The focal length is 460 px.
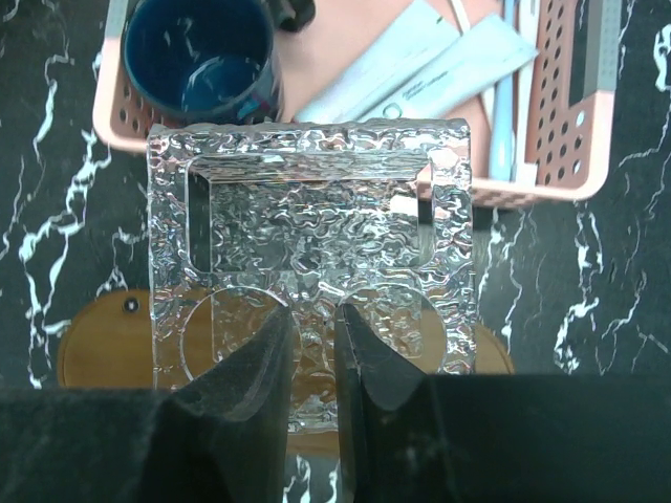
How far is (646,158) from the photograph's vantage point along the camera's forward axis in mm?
347

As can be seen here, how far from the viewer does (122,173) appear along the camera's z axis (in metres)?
0.34

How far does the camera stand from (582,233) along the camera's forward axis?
34.1cm

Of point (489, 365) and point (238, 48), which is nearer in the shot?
point (489, 365)

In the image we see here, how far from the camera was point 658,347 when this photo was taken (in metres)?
0.33

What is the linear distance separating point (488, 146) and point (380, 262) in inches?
8.87

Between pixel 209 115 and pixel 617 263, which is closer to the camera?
pixel 209 115

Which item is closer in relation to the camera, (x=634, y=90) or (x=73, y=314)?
(x=73, y=314)

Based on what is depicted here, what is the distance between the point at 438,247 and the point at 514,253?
0.710ft

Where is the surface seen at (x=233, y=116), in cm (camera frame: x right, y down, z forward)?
(-5.9, -7.8, 26.2)

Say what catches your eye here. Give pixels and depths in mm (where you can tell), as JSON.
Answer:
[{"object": "blue cup", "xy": [200, 52], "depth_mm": 322}, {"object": "clear textured plastic box", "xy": [310, 241]}, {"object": "pink basket", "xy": [557, 157], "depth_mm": 295}]

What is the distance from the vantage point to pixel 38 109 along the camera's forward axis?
1.122ft

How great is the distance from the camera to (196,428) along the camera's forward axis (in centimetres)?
4.0

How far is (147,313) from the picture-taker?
303 mm

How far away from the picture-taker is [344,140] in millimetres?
144

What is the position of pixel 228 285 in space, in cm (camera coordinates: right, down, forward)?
(-3.6, 1.1, 15.0)

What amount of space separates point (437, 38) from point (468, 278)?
0.26 meters

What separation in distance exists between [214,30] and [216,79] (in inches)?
1.55
